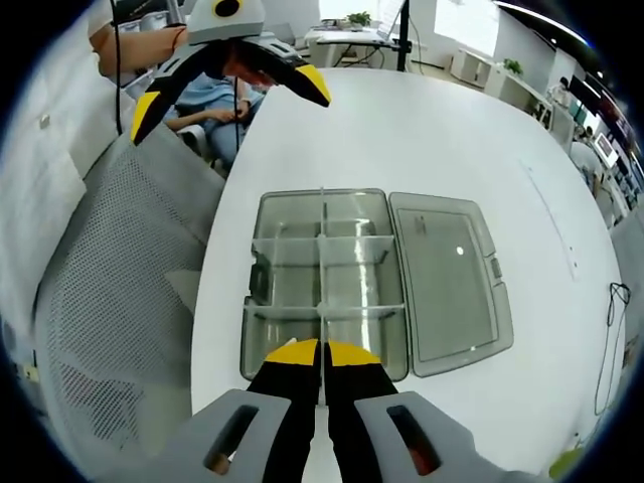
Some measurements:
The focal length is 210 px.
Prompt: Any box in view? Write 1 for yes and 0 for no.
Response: 1

